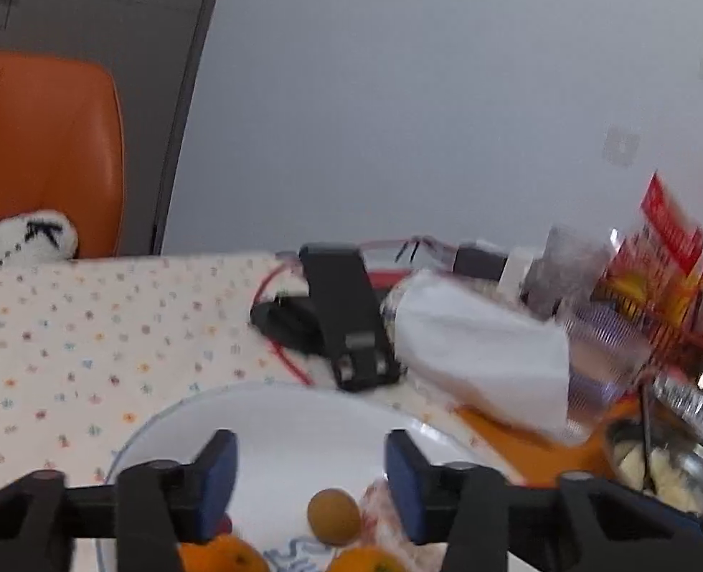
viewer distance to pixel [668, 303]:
60.3 cm
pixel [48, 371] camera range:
29.1 cm
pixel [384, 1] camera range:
104.7 cm
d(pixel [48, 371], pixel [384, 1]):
104.5 cm
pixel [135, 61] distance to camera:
146.1 cm
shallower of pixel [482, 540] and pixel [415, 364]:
pixel [482, 540]
